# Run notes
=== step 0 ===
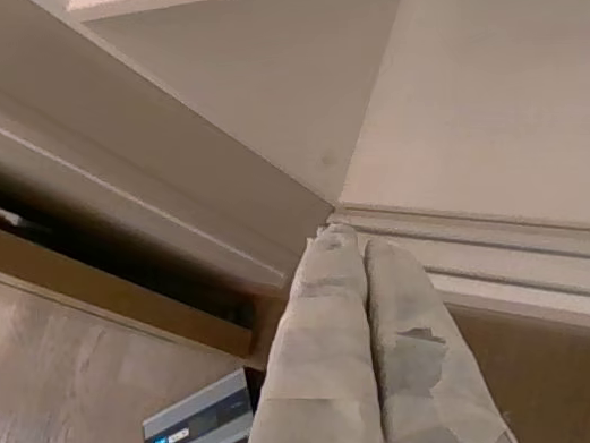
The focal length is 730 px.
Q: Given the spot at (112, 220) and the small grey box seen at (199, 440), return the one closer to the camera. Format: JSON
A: {"answer": "spot at (112, 220)"}
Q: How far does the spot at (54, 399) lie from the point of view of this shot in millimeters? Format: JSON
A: {"answer_mm": 1357}
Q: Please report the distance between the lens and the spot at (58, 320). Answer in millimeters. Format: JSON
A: {"answer_mm": 1428}
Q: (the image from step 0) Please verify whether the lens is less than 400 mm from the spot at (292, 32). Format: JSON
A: {"answer": false}
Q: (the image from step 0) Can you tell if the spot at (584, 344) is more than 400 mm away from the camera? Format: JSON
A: {"answer": true}
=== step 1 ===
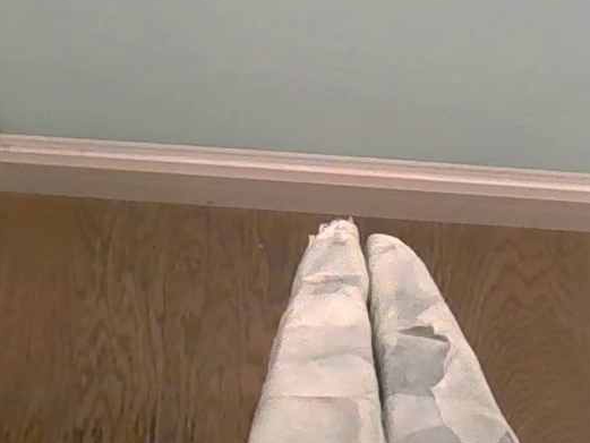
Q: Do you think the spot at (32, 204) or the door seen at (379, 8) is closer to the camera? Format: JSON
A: {"answer": "door seen at (379, 8)"}
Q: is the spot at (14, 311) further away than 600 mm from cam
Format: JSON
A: {"answer": true}
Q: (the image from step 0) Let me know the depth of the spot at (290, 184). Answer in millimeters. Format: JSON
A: {"answer_mm": 950}
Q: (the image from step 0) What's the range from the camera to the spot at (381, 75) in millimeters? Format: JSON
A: {"answer_mm": 1038}
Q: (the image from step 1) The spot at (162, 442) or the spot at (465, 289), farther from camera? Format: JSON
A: {"answer": "spot at (465, 289)"}
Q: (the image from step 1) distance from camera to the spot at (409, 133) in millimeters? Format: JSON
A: {"answer_mm": 737}
